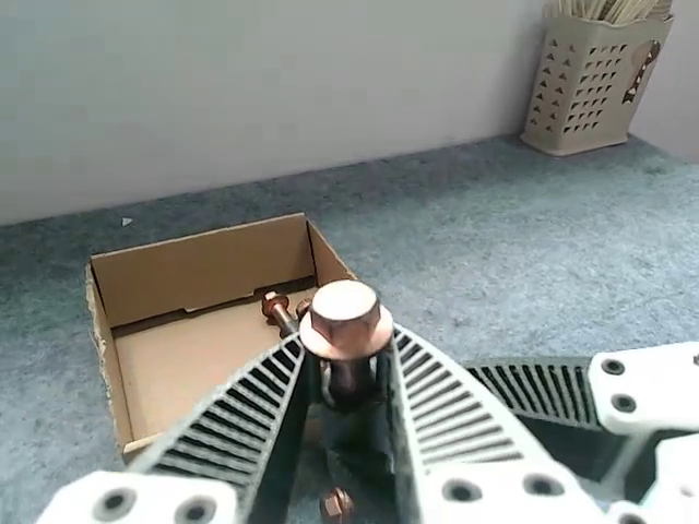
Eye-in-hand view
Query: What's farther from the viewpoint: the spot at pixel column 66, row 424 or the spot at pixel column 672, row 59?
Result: It would be the spot at pixel column 672, row 59.
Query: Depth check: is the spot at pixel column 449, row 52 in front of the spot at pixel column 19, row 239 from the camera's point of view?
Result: No
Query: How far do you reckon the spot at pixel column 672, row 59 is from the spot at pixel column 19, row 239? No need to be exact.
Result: My estimate is 33 inches.
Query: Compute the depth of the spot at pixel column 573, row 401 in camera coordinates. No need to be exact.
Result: It's about 5 inches away.
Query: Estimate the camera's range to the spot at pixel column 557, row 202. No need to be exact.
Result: Close to 21 inches.
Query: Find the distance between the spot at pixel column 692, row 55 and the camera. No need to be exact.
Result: 29 inches or so.
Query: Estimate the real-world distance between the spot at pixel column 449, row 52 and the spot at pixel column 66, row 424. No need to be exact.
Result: roughly 20 inches
